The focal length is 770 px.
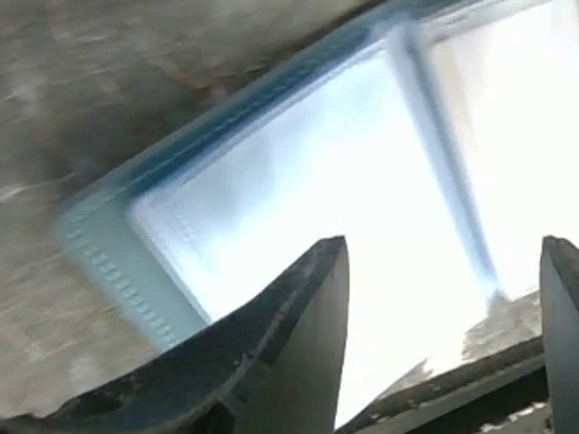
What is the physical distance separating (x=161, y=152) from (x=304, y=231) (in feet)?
0.117

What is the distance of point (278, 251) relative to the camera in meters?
0.176

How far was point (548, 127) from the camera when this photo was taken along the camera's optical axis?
6.97 inches

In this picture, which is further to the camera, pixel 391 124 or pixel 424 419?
pixel 424 419

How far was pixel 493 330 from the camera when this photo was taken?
0.243 meters

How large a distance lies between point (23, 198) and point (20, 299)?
2.4 cm

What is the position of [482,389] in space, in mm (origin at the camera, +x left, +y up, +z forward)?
(-68, -61, 265)

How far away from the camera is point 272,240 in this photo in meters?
0.174

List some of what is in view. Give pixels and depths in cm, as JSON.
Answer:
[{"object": "card holder", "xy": [399, 152], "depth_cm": 17.5}]

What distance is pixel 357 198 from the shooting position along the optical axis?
17.8 cm

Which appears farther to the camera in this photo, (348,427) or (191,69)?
(348,427)

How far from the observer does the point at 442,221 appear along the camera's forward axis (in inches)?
7.52

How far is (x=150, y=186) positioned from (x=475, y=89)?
0.237 ft

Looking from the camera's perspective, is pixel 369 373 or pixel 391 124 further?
pixel 369 373

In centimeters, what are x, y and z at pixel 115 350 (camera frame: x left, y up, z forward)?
(3.8, -3.0, 18.7)

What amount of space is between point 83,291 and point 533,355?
161mm

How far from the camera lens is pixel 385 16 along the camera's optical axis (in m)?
0.165

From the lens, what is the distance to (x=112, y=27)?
14.8cm
